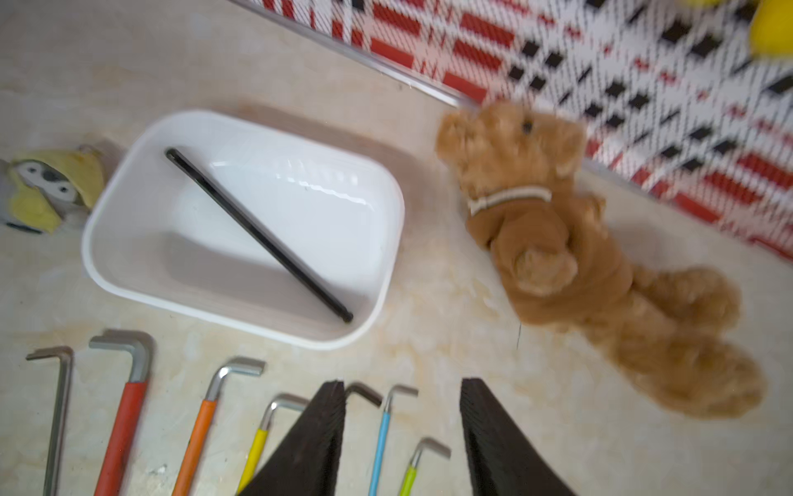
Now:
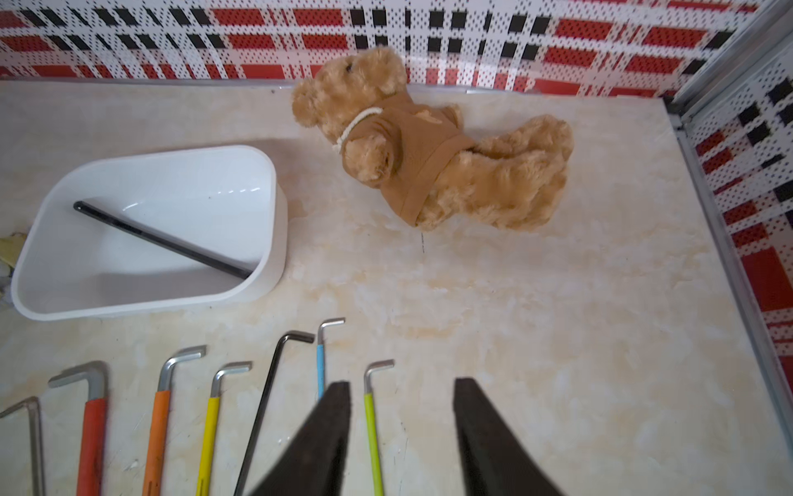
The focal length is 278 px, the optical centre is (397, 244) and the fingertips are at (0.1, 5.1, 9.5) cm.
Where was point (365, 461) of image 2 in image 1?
out of view
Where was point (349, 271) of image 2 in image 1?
[435, 338]
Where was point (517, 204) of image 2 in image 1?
[692, 397]
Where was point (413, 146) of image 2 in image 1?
[586, 266]
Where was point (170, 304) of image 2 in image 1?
[250, 327]
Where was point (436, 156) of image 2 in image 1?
[606, 287]
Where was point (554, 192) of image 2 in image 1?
[744, 408]
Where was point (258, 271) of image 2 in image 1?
[364, 329]
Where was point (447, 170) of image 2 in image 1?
[613, 308]
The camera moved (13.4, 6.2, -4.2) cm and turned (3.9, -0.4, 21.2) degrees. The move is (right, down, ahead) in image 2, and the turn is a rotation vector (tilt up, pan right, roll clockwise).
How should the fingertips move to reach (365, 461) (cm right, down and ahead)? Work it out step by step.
Same point in image 1: out of view, so can't triangulate
Estimated depth ≈ 26.4 cm
Right of the camera ≈ -3.1 cm
Down from the camera ≈ 19.2 cm
From the fingertips = (right, down, depth) − fingertips = (-3.1, 19.2, 26.4) − (0.1, 5.1, 9.5) = (-3.2, 14.1, 16.9) cm
Between the fingers? no
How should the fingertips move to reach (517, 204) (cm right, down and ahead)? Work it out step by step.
Same point in image 1: (692, 397)
Lens distortion: small
Corrected for the turn = (692, 397) rotated by (-3.9, 0.4, -21.2) degrees = (744, 300)
Disparity in x = 744 − 517 = 227 px
Pixels from centre = 744 − 397 = 347 px
Depth = (focal length × move right − pixels from centre × move ahead) ÷ disparity = (278 × 13.4 − 347 × (-4.2)) ÷ 227 = (3725.2 − (-1457.4)) ÷ 227 = 5182.6 ÷ 227 = 22.8 cm
Right of the camera ≈ 9.8 cm
Down from the camera ≈ -3.1 cm
From the fingertips = (right, down, depth) − fingertips = (9.8, -3.1, 22.8) − (0.1, 5.1, 9.5) = (9.7, -8.2, 13.3) cm
Between the fingers? no
